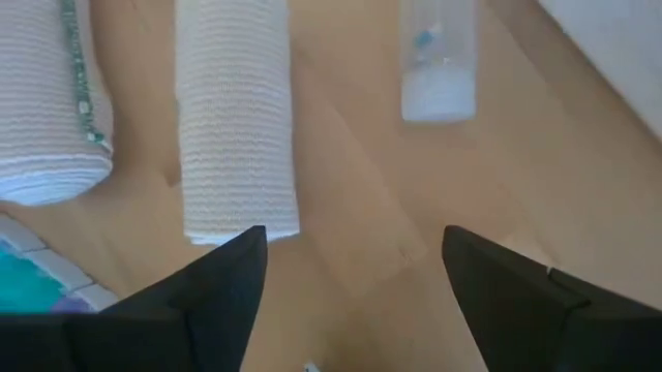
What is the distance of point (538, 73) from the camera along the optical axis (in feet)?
0.549

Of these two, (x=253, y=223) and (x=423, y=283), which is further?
(x=423, y=283)

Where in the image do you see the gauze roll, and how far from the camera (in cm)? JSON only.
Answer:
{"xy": [233, 124], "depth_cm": 13.1}

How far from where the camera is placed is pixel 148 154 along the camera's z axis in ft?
0.588

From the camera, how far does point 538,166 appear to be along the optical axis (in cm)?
16.5

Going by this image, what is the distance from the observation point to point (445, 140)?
0.558 feet

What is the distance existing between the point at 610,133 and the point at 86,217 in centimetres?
27.5

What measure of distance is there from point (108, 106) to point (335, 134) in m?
0.112

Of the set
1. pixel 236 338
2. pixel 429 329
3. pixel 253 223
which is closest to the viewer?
pixel 236 338

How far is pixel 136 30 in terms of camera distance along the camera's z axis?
0.601 feet

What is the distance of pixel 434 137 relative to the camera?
170mm

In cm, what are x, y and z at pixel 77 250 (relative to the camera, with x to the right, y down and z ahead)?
(-13.8, 3.5, 17.9)

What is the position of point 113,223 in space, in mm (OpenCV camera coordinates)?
(-118, 21, 179)

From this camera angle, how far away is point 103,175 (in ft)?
0.517

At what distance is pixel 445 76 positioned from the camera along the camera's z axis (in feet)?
0.480

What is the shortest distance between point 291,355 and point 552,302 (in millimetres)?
141

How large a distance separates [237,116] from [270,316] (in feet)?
0.340

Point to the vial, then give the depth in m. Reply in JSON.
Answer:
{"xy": [440, 64], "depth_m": 0.148}

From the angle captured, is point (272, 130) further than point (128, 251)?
No
